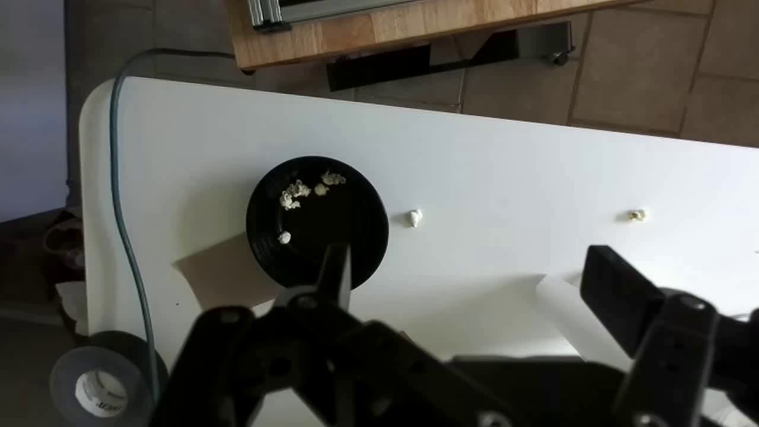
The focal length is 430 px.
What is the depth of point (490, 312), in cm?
60.6
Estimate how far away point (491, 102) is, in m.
1.29
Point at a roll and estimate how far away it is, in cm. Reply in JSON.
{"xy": [101, 372], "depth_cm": 65.3}
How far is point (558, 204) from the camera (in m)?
0.56
